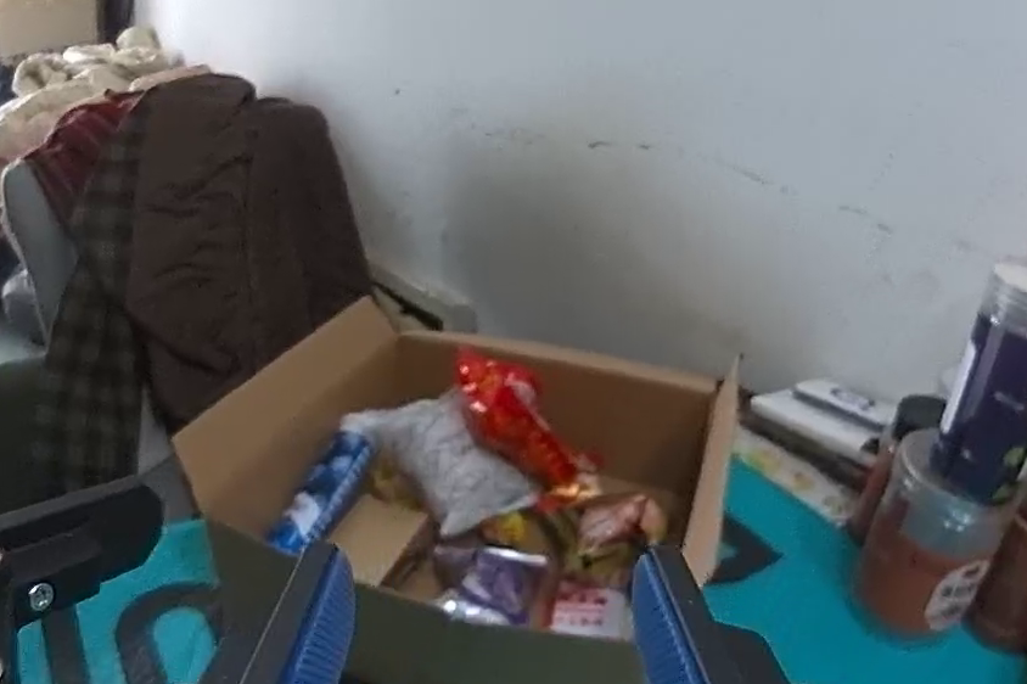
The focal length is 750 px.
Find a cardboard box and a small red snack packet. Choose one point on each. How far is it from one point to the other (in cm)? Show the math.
Cardboard box: at (654, 425), depth ≈ 49.8 cm
Small red snack packet: at (498, 392), depth ≈ 42.1 cm
Gap in the image plane ≈ 10.9 cm
Depth gap = 49.8 − 42.1 = 7.7 cm
Total distance = √(gap in the image plane² + depth gap²) = √(10.9² + 7.7²) = 13.3 cm
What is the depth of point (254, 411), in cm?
40.4
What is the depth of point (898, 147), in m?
0.51
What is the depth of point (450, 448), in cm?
43.4
